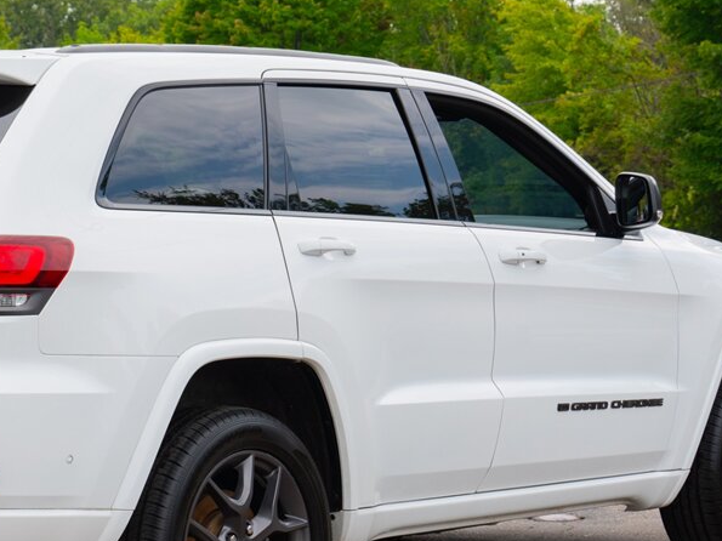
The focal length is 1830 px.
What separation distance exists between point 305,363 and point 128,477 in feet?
2.85

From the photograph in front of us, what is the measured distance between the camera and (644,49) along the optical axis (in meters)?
61.6

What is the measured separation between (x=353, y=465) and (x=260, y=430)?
0.53 meters

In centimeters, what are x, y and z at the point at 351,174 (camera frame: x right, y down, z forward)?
(-3, -32, 613)

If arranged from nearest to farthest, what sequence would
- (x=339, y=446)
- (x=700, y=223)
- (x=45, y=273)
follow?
1. (x=45, y=273)
2. (x=339, y=446)
3. (x=700, y=223)

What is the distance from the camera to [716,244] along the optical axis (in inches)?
319

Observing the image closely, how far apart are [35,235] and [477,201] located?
211cm

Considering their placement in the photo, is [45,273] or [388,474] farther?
[388,474]

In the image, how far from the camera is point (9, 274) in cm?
488

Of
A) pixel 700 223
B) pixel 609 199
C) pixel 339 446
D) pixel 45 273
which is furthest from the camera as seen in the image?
pixel 700 223

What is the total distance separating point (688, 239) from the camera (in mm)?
7703

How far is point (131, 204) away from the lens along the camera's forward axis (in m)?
5.29

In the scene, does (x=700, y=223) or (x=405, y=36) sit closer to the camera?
(x=700, y=223)

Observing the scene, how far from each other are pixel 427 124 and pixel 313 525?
1617 millimetres

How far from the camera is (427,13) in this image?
236ft

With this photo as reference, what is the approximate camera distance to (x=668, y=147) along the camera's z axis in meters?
51.8

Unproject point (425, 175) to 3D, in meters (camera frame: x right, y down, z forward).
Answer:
(0.22, -0.33, 6.43)

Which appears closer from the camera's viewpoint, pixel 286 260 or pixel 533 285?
pixel 286 260

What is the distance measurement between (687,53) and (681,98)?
1322 millimetres

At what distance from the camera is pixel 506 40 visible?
72.5 metres

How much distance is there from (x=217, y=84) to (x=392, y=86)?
835 millimetres

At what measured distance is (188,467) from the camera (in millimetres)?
5187

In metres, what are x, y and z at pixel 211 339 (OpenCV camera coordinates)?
(-0.43, 0.20, 5.30)
